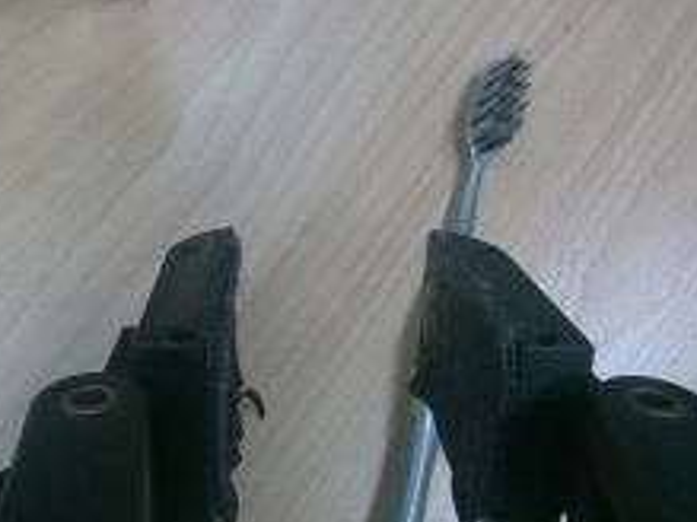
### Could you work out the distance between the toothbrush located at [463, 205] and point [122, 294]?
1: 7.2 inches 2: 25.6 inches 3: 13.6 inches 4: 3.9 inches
4: 3.9 inches

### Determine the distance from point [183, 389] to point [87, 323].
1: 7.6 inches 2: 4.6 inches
2: 4.6 inches

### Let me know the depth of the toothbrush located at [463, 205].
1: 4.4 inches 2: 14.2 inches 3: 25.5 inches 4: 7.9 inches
4: 7.9 inches

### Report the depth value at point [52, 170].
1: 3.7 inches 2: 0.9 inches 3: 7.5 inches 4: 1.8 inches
3: 7.5 inches

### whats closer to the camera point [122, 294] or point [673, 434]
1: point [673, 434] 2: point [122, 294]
1: point [673, 434]

